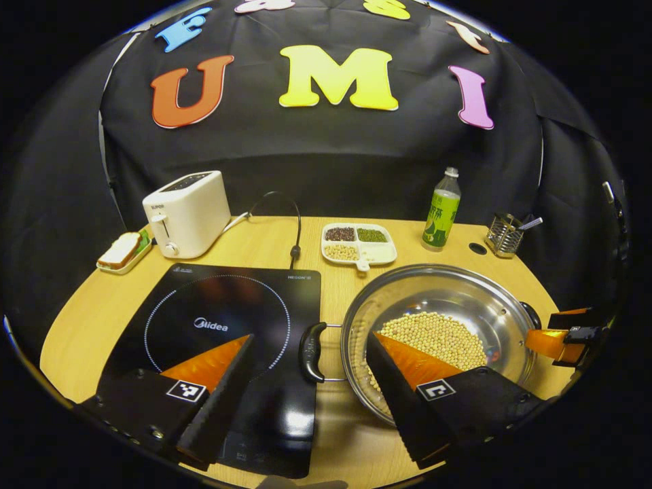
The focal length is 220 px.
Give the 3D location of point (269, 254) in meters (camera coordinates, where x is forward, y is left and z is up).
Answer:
(0.438, 0.117, -0.023)

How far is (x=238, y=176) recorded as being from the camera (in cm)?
57.4

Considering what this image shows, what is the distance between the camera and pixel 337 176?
597mm

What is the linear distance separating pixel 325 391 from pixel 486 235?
0.633 m

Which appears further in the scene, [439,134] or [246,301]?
[439,134]

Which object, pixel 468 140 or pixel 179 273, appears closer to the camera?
pixel 179 273

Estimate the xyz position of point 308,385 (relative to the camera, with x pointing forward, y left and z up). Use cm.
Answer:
(16.8, 1.6, -15.4)

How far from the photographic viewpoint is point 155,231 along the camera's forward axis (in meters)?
0.347

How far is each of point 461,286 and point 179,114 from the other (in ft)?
2.780

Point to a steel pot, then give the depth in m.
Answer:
[447, 288], 0.282 m

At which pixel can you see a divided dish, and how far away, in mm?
(358,243), 452 mm

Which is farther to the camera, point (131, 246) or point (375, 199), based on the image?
point (375, 199)

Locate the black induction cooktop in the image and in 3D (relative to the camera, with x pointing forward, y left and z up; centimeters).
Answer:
(210, 306), at (24.4, 15.0, -9.2)

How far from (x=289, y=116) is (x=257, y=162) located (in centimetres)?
17.7

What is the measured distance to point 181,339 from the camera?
0.621 feet

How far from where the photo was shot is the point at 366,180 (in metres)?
0.606

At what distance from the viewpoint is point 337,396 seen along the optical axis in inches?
7.34

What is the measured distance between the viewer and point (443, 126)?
1.634 feet

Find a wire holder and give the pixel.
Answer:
(506, 235)

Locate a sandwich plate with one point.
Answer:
(121,250)

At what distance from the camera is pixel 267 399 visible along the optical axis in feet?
0.487

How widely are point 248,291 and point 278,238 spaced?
234 mm

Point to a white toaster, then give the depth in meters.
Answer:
(185, 214), 0.350 meters
